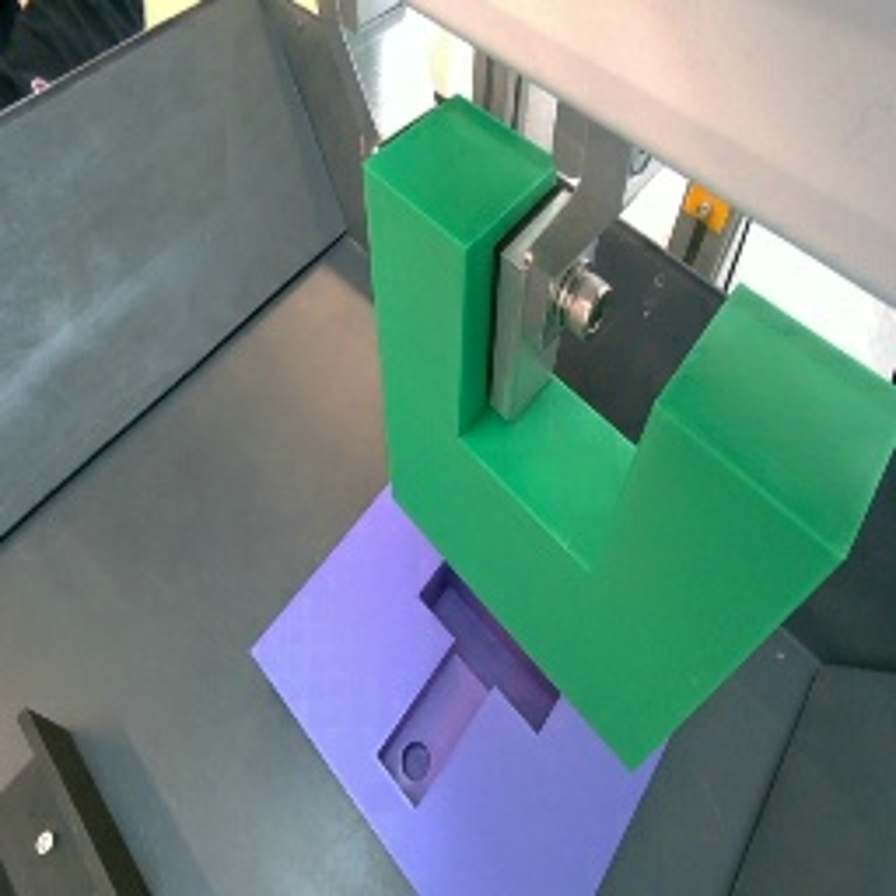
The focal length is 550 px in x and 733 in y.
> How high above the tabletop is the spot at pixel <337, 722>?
Relative to the tabletop, the height of the spot at pixel <337, 722> is 2.1 in.
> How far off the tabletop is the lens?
The lens's height over the tabletop is 16.3 in.
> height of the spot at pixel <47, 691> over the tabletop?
The spot at pixel <47, 691> is 0.0 in above the tabletop.
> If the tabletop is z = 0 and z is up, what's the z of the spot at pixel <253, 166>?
The spot at pixel <253, 166> is 2.7 in above the tabletop.
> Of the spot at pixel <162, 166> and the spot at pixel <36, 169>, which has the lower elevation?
Of the spot at pixel <162, 166> and the spot at pixel <36, 169>, the spot at pixel <162, 166> is lower.
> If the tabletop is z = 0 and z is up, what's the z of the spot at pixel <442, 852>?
The spot at pixel <442, 852> is 2.1 in above the tabletop.
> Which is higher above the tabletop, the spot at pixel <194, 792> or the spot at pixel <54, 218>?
Of the spot at pixel <194, 792> and the spot at pixel <54, 218>, the spot at pixel <54, 218> is higher.
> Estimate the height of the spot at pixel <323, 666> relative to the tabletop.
Measured up from the tabletop, the spot at pixel <323, 666> is at 2.1 in.
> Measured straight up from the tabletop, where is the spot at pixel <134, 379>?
Measured up from the tabletop, the spot at pixel <134, 379> is at 0.8 in.
